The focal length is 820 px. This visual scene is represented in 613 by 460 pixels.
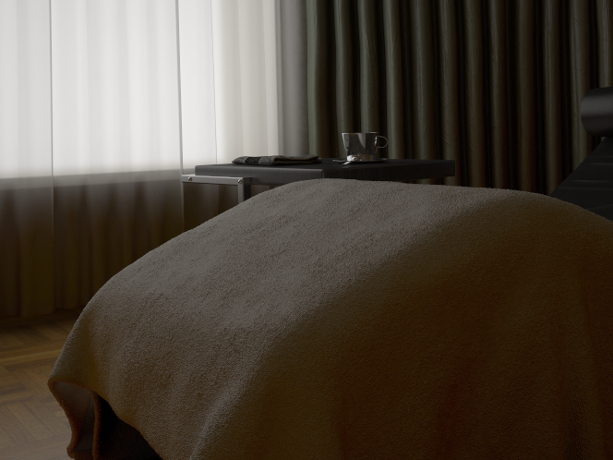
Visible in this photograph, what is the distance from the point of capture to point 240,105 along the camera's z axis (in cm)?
297

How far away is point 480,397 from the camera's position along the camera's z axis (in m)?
1.16

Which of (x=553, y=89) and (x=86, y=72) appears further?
(x=553, y=89)

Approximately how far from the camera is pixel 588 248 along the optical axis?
126 centimetres

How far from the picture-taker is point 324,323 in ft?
3.34

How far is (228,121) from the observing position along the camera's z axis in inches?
118

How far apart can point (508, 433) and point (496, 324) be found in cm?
15

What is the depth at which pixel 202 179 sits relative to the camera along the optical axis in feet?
7.18

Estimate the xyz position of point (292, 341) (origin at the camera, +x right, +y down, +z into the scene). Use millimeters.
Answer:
(-17, 132, 1004)

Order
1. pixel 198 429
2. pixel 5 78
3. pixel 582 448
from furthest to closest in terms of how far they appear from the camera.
pixel 5 78 > pixel 582 448 > pixel 198 429

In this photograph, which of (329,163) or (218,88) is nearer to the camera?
(329,163)

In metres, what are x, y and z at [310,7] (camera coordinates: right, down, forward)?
(0.02, -0.84, 3.04)

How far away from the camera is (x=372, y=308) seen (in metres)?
1.05

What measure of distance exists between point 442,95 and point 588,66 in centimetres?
53

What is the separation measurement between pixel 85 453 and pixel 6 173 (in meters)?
1.29

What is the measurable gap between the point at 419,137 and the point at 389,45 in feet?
1.17

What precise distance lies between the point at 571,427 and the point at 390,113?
6.25 ft

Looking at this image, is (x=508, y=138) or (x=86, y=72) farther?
(x=508, y=138)

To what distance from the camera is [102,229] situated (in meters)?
2.73

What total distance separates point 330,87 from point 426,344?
214 cm

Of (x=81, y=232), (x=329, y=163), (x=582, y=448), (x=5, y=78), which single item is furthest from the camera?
(x=81, y=232)

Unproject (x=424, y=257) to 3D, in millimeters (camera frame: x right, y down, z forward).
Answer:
(157, 35, 1101)

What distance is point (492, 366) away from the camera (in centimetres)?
116
